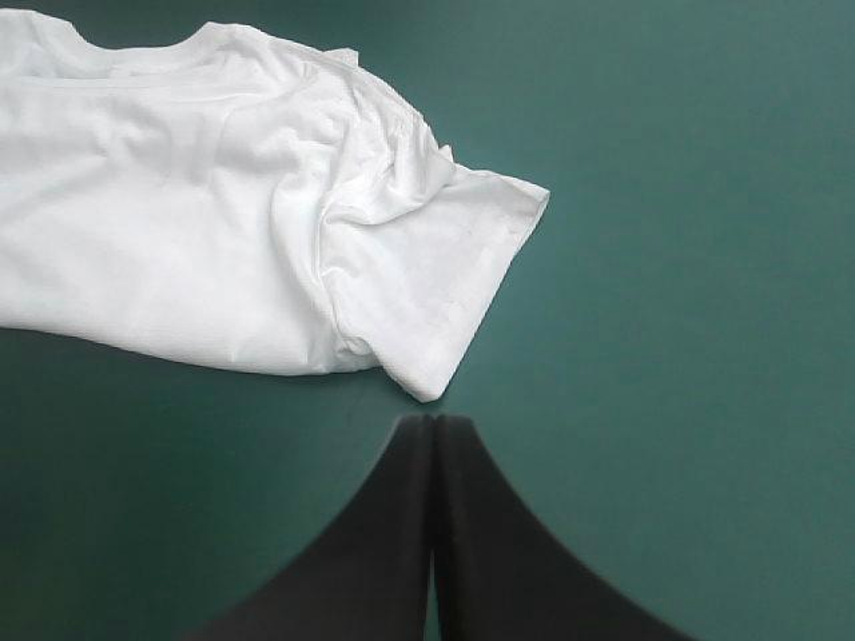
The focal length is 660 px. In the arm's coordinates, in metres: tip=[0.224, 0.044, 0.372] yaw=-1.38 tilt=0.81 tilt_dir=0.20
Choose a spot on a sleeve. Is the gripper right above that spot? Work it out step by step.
Sleeve: at (417, 257)
Spot straight below the gripper: (425, 560)
Error right in the image ≈ -0.009 m
Error up in the image ≈ 0.198 m
Image right, in the arm's axes = (cos(yaw), sin(yaw)) = (cos(-1.38), sin(-1.38)) = (0.190, -0.982)
Image up, in the arm's axes = (-sin(yaw), cos(yaw)) = (0.982, 0.190)
Move = error right * image right + error up * image up = -0.009 * (0.190, -0.982) + 0.198 * (0.982, 0.190) = (0.193, 0.046) m
Goal = tip + move = (0.224, 0.044) + (0.193, 0.046) = (0.417, 0.090) m
Length of the move = sqrt(0.193^2 + 0.046^2) = 0.198 m
Lined up (within 0.02 m)? 0.198 >= 0.02, so no
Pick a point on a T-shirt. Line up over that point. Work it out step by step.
T-shirt: at (223, 199)
Spot straight below the gripper: (425, 560)
Error right in the image ≈ -0.151 m
Error up in the image ≈ 0.241 m
Image right, in the arm's axes = (cos(yaw), sin(yaw)) = (cos(-1.38), sin(-1.38)) = (0.190, -0.982)
Image up, in the arm's axes = (-sin(yaw), cos(yaw)) = (0.982, 0.190)
Move = error right * image right + error up * image up = -0.151 * (0.190, -0.982) + 0.241 * (0.982, 0.190) = (0.208, 0.194) m
Goal = tip + move = (0.224, 0.044) + (0.208, 0.194) = (0.432, 0.238) m
Length of the move = sqrt(0.208^2 + 0.194^2) = 0.284 m
Lined up to begin with (within 0.02 m)? 0.284 >= 0.02, so no
